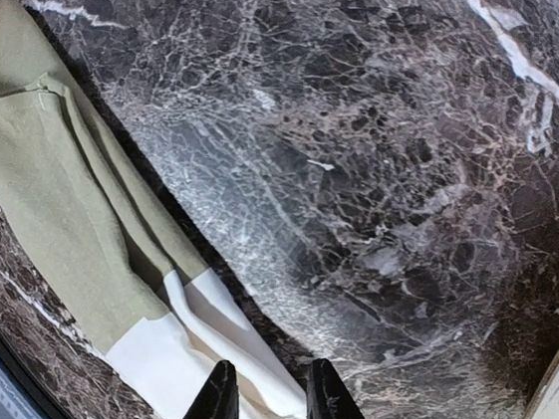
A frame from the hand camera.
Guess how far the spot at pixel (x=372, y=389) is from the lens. 124 millimetres
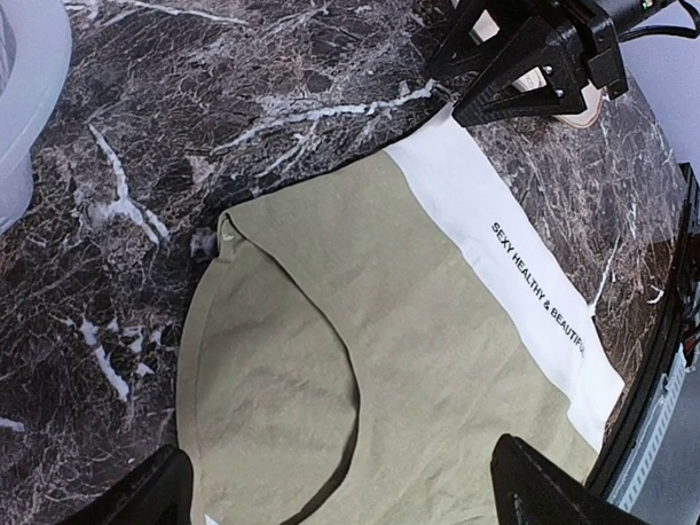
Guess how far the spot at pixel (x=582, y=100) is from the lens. 189 millimetres
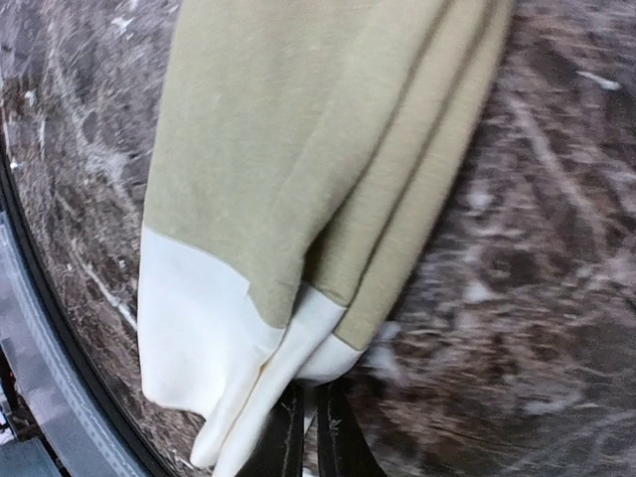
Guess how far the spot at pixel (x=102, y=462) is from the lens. 234 millimetres
